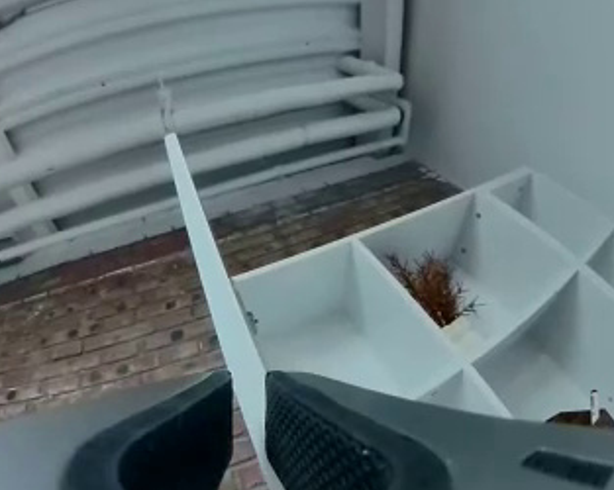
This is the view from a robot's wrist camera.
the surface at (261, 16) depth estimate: 3.6 feet
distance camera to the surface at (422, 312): 1.6 feet
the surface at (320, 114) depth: 4.9 feet
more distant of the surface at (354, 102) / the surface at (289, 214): the surface at (354, 102)
